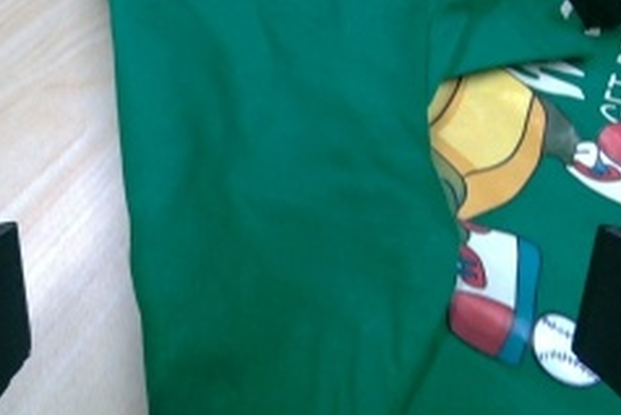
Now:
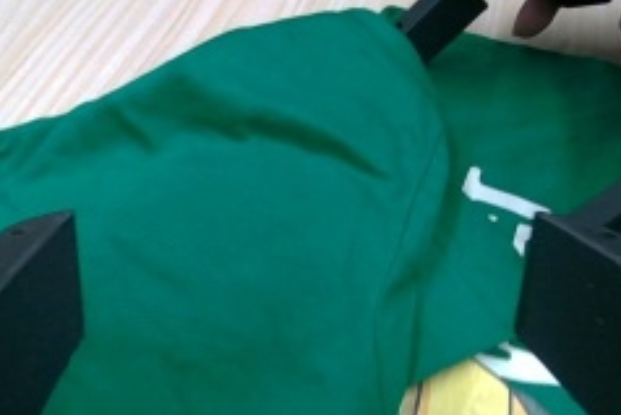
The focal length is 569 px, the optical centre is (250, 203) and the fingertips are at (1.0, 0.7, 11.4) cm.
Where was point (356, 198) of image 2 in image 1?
out of view
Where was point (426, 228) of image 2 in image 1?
out of view
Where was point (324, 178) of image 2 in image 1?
out of view
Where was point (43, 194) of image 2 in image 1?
out of view
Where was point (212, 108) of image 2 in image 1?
out of view
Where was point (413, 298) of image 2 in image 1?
[464, 21]
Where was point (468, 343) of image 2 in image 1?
[506, 58]
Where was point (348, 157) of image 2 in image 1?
out of view
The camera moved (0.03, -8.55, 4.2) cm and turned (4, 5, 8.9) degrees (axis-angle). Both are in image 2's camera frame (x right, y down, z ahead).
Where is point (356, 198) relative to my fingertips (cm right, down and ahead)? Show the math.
Match in image 1: out of view, so can't triangulate
Estimated depth: about 16.4 cm
Right of the camera = (x - centre x) * depth / focal length = (356 - 250) * 16.4 / 569 = 3.1 cm
Down from the camera = (y - centre y) * depth / focal length = (198 - 203) * 16.4 / 569 = -0.1 cm
Offset = (right, down, depth) - fingertips = (3.1, -0.1, 16.4) - (1.0, 0.7, 11.4) = (2.1, -0.8, 5.0) cm
Between the fingers? no
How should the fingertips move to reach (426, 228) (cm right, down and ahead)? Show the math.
Match in image 1: out of view, so can't triangulate
Estimated depth: about 16.8 cm
Right of the camera = (x - centre x) * depth / focal length = (426 - 250) * 16.8 / 569 = 5.2 cm
Down from the camera = (y - centre y) * depth / focal length = (228 - 203) * 16.8 / 569 = 0.7 cm
Offset = (right, down, depth) - fingertips = (5.2, 0.7, 16.8) - (1.0, 0.7, 11.4) = (4.2, 0.0, 5.4) cm
Between the fingers? no
